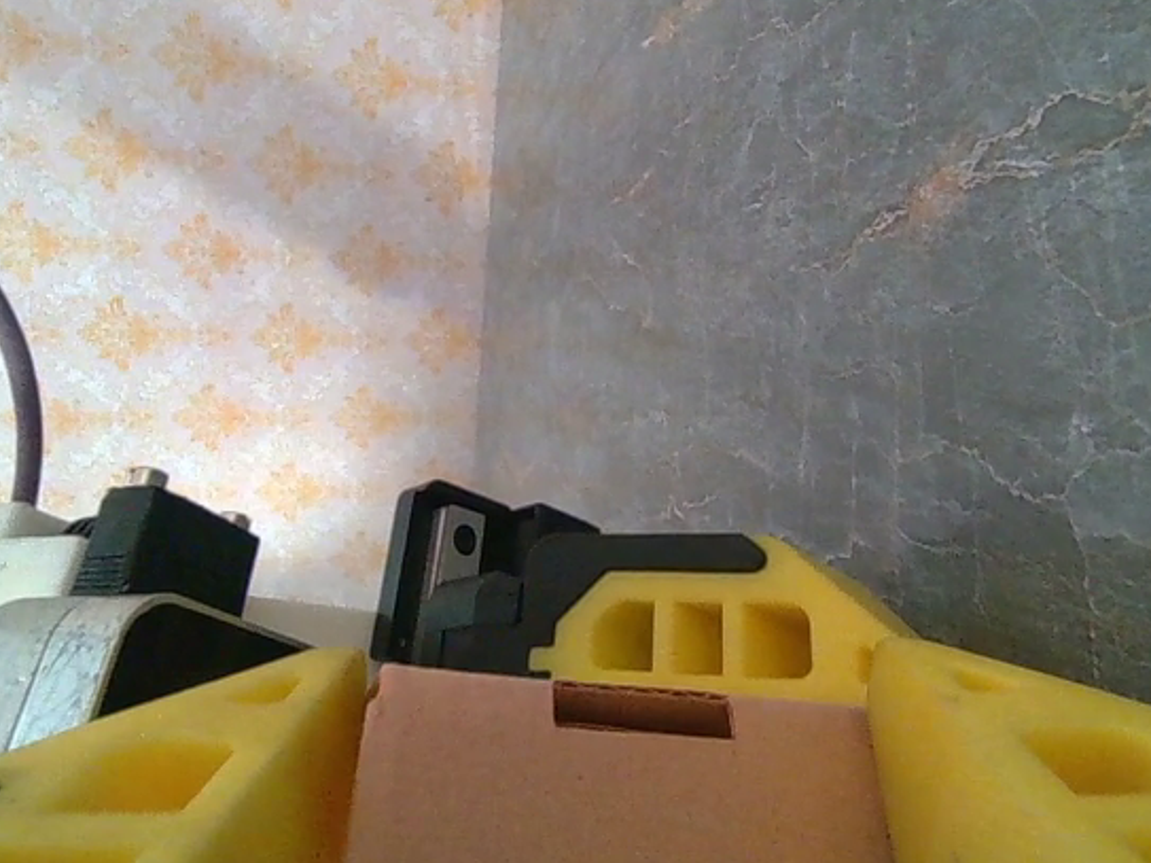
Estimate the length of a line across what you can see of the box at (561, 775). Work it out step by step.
Physical size ≈ 5.0 cm
Opposite edges: (359, 775), (874, 775)
Apparent size = 874 - 359 = 515 px
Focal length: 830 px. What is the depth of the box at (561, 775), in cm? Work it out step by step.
Distance = focal length * physical size / apparent size = 830 * 5.0 / 515 = 8.1 cm
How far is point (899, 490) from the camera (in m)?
0.160
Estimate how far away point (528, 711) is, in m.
0.080
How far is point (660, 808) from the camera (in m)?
0.078
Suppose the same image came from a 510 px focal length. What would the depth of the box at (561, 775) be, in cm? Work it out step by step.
Distance = focal length * physical size / apparent size = 510 * 5.0 / 515 = 5.0 cm
